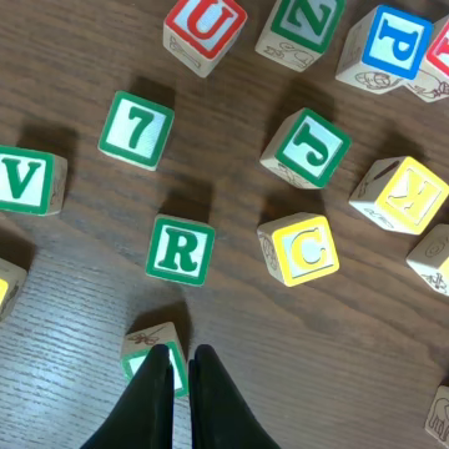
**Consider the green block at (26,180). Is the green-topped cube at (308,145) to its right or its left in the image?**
right

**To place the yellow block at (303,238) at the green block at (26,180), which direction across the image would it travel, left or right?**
left

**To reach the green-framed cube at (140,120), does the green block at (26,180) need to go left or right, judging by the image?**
right

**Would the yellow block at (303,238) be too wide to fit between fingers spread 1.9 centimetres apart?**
yep

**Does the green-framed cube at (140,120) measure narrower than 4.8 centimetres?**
yep

